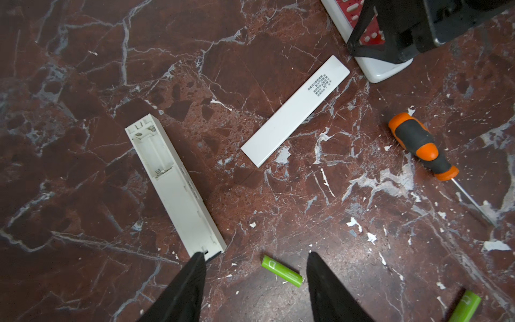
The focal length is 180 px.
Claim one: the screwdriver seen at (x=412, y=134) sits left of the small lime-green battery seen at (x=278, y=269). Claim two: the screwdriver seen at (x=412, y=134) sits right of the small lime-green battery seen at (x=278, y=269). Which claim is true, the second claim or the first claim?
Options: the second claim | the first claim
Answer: the second claim
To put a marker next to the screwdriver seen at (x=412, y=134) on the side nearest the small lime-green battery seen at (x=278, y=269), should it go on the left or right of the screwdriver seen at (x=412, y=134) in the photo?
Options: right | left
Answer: left
